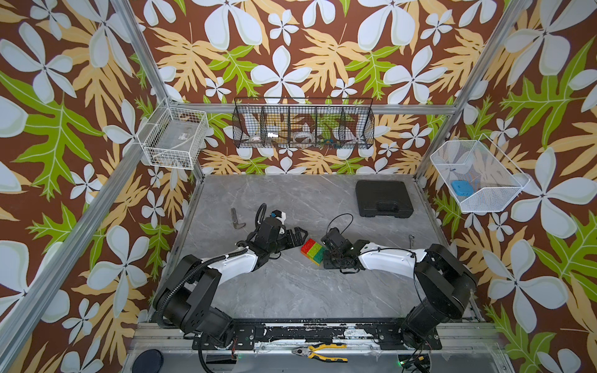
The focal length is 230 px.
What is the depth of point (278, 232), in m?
0.743
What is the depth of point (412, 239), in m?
0.994
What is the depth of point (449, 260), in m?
0.488
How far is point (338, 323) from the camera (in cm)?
79.3
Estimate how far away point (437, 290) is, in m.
0.453
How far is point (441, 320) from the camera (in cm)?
53.7
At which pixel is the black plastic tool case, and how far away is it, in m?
(395, 200), 1.048 m
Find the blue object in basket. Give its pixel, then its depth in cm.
(462, 188), 81.8 cm
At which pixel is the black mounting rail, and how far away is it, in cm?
(377, 333), 76.6 cm
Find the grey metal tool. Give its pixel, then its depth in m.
(237, 225), 1.026 m
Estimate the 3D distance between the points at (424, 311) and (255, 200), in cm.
82.1
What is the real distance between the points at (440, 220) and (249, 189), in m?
0.953
